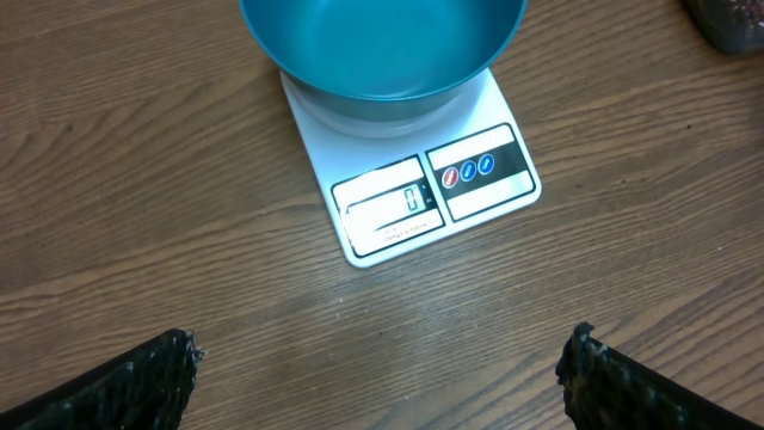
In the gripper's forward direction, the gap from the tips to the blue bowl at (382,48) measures 0.24 m.
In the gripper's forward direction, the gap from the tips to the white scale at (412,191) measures 0.19 m.
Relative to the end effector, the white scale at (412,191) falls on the right.
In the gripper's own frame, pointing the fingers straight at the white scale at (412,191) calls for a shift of 0.02 m right and 0.03 m down.
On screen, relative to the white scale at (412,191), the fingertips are lower.
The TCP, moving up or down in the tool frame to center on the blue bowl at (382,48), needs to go 0.06 m up.
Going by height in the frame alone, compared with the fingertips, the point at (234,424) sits lower.
